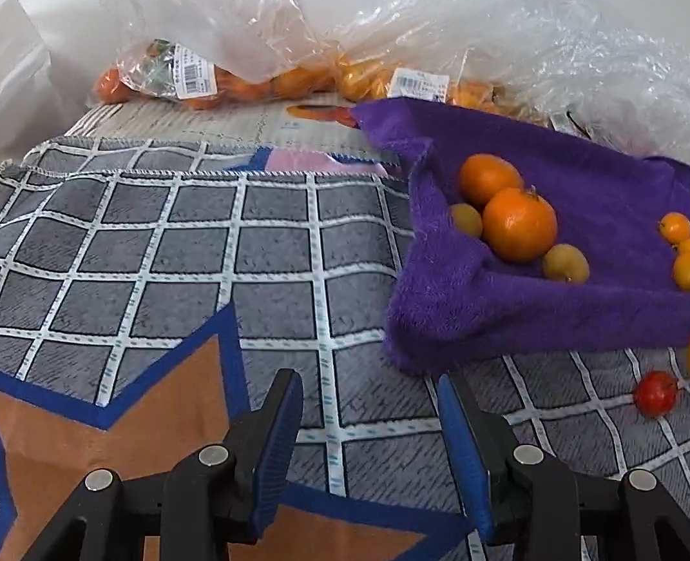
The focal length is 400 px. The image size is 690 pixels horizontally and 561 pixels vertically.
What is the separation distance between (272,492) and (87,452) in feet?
0.265

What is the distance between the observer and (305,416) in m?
0.133

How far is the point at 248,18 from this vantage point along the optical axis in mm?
211

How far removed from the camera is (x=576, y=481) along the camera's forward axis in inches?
2.57

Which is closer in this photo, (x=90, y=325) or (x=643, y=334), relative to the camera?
(x=90, y=325)

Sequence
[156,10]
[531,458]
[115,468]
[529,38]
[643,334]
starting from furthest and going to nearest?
[529,38]
[156,10]
[643,334]
[115,468]
[531,458]

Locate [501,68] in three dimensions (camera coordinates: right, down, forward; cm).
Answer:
(16.2, -22.4, 35.0)

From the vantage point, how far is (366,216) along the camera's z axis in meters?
0.212

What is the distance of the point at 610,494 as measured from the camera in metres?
0.060

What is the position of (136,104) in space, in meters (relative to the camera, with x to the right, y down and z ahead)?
(-0.195, -0.161, 0.305)

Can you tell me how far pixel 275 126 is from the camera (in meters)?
0.290

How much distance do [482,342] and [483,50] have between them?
32.9 centimetres

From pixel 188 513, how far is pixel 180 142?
0.252 metres

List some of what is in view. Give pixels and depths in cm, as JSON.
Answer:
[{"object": "small red tomato", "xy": [656, 394], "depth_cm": 14.0}, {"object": "purple towel-lined tray", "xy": [506, 322], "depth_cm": 14.8}]

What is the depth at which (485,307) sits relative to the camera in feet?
0.459

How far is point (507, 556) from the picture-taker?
0.099 m

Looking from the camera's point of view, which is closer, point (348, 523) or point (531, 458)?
point (531, 458)

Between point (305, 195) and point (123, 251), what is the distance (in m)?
0.108
